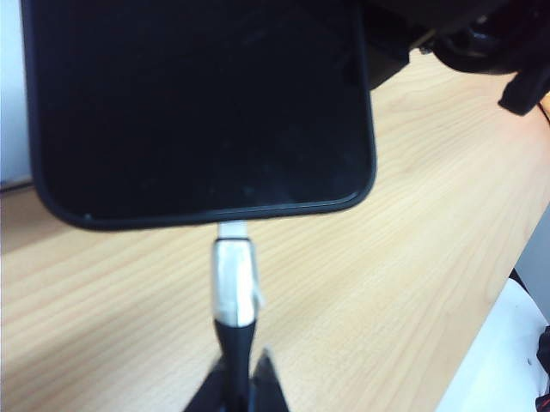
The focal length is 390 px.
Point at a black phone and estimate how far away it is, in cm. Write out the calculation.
Location: (202, 103)
Edge pixels: (29, 118), (368, 98)
Size in pixels = √((368 - 29)² + (118 - 98)²) = 340 px
Real size ≈ 8.0 cm
Distance = focal length · real size / size in pixels = 390 · 8.0 / 340 = 9.2 cm
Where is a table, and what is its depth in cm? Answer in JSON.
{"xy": [387, 258], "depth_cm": 27.0}
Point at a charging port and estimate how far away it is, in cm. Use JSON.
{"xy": [232, 216], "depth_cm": 8.9}
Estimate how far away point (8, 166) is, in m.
0.130
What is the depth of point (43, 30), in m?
0.079
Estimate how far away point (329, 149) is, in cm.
10.0
